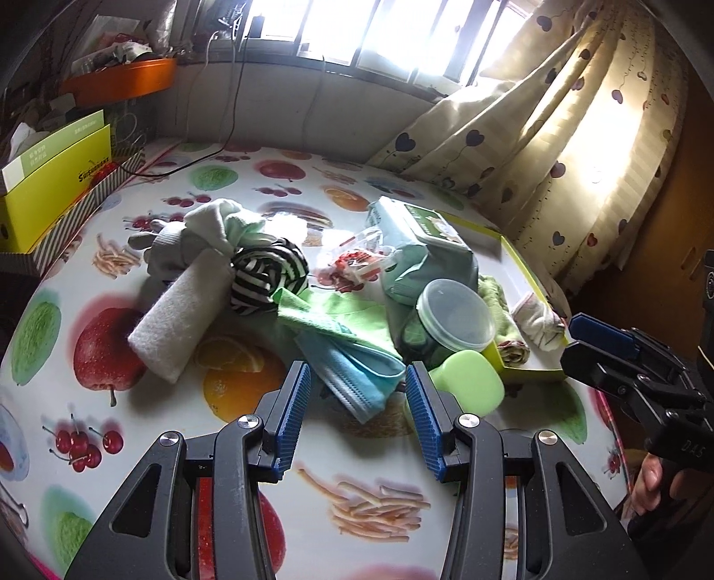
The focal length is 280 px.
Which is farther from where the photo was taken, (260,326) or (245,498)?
(260,326)

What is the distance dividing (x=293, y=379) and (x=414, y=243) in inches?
7.47

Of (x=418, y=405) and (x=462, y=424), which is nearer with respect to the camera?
(x=462, y=424)

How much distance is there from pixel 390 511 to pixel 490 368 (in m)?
0.121

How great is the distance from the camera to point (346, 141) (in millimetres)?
577

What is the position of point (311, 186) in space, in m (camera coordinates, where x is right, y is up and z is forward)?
(-0.071, 0.185, 0.418)

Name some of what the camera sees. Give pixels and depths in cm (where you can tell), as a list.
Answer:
- green cloth (338, 312)
- white rolled towel (178, 321): 16.1 cm
- fruit-print worktop (171, 181): 32.5 cm
- folded blue cloth (357, 374): 18.1 cm

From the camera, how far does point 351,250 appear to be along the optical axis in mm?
279

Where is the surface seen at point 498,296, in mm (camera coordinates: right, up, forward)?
(162, 4, 281)

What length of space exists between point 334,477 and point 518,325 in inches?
11.12

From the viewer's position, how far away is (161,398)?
0.147m

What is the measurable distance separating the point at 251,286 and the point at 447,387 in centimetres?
15.6

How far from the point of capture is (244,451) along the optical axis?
0.212 ft

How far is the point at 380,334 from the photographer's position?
0.777ft

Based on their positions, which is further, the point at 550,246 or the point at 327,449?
the point at 550,246

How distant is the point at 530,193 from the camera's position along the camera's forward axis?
1.974 feet

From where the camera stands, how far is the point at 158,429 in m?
0.132

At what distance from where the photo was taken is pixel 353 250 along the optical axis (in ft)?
0.905
